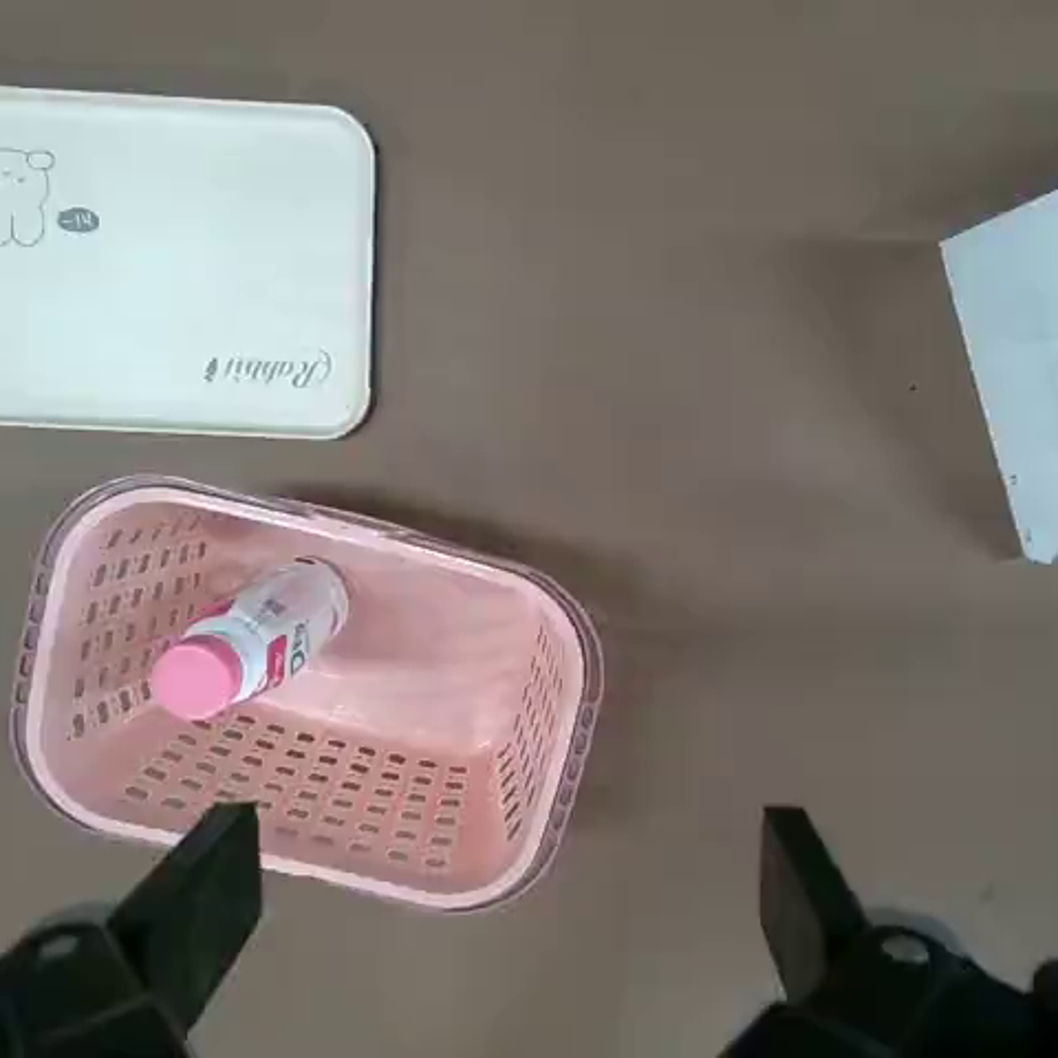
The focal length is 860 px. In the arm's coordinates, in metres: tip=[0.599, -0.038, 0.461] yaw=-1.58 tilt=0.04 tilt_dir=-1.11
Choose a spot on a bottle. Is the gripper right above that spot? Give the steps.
Bottle: at (252, 642)
Going straight down, the gripper lands at: (533, 578)
Error right in the image ≈ -0.144 m
Error up in the image ≈ -0.031 m
Image right, in the arm's axes = (cos(yaw), sin(yaw)) = (cos(-1.58), sin(-1.58)) = (-0.009, -1.000)
Image up, in the arm's axes = (-sin(yaw), cos(yaw)) = (1.000, -0.009)
Move = error right × image right + error up × image up = -0.144 × (-0.009, -1.000) + (-0.031) × (1.000, -0.009) = (-0.030, 0.144) m
Goal = tip + move = (0.599, -0.038) + (-0.030, 0.144) = (0.569, 0.106) m
Length of the move = √((-0.030)² + 0.144²) = 0.147 m
Lined up (within 0.02 m)? 0.147 ≥ 0.02, so no
